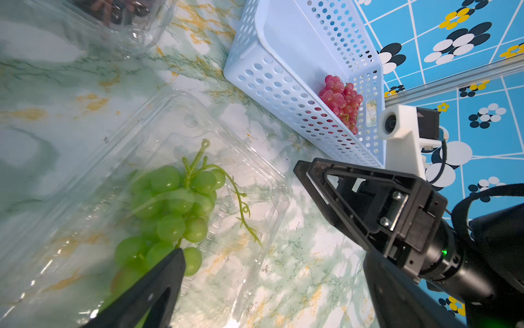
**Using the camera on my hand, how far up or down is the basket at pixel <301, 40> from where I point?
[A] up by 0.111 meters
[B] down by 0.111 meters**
A

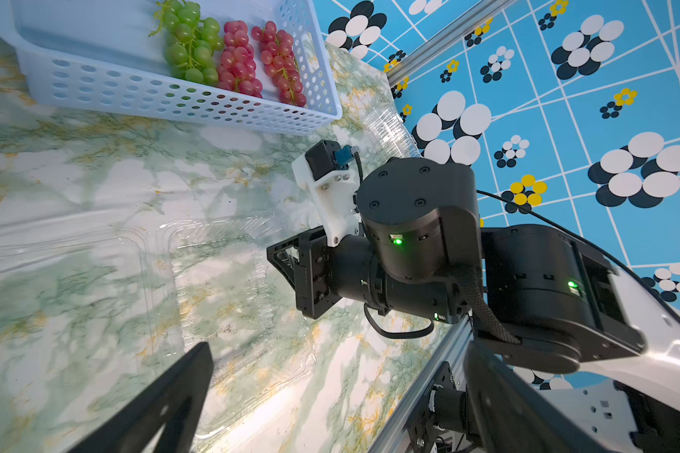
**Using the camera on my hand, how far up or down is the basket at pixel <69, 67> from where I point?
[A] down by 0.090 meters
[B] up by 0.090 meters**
B

